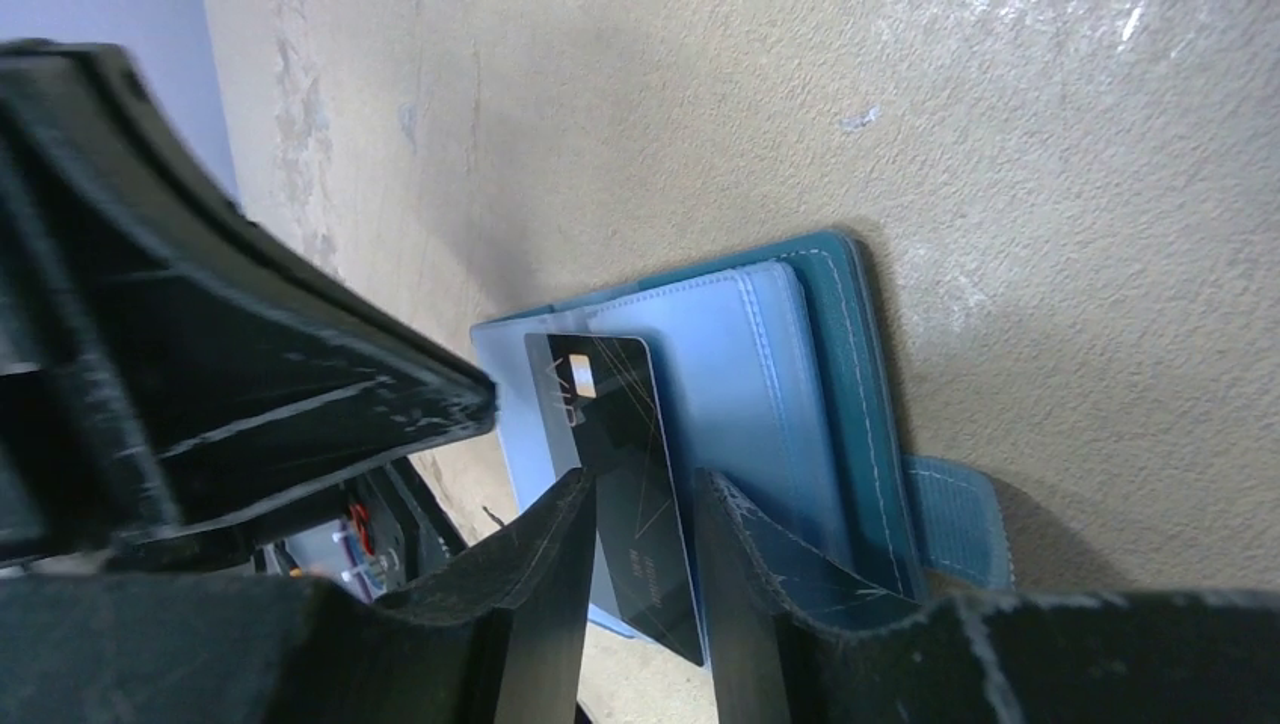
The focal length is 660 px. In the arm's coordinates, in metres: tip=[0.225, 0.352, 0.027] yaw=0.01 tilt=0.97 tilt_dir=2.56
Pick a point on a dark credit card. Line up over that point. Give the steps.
Dark credit card: pixel (601, 368)
Going straight down, the gripper lands at: (663, 478)
Gap right in the image ~ -0.022 m
Gap up in the image ~ 0.021 m
Image right, in the arm's axes = (cos(yaw), sin(yaw)) = (cos(0.01), sin(0.01)) = (1.000, 0.010)
Image up, in the arm's axes = (-sin(yaw), cos(yaw)) = (-0.010, 1.000)
Move = gap right * image right + gap up * image up = -0.022 * (1.000, 0.010) + 0.021 * (-0.010, 1.000) = (-0.022, 0.021) m
Target = tip + move = (0.225, 0.352) + (-0.022, 0.021) = (0.203, 0.373) m
Distance to move = sqrt((-0.022)**2 + 0.021**2) = 0.030 m
Lined up before moving (within 0.02 m)? 0.030 >= 0.02, so no
